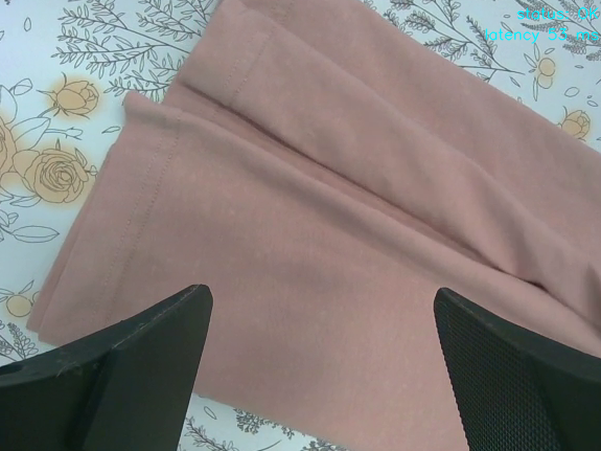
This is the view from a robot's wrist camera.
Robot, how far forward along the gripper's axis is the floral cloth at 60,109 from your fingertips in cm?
9.6 centimeters.
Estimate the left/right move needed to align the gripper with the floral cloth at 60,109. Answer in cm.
Left: 12.8 centimeters.
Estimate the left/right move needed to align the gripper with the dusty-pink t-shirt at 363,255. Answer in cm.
Right: 2.3 centimeters.
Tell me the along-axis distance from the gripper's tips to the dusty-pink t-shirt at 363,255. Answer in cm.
5.9 centimeters.
